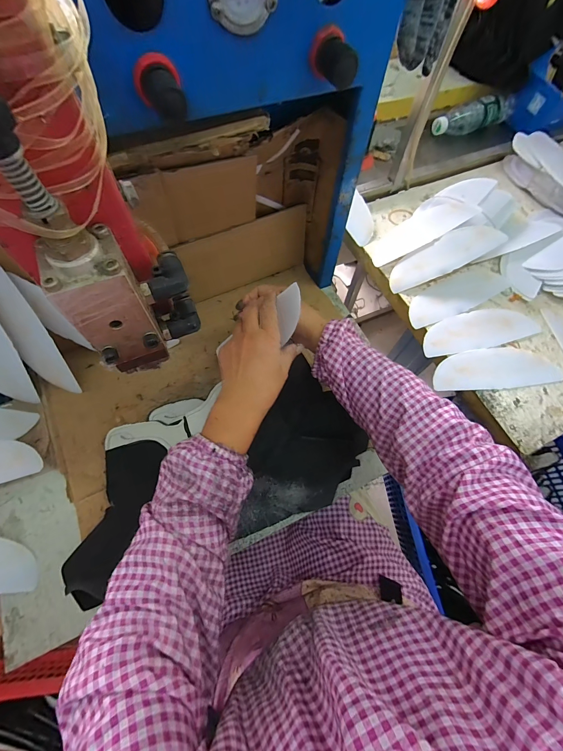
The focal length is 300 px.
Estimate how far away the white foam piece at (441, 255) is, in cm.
53.3
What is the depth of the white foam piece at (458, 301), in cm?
53.3
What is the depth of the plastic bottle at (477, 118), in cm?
74.1
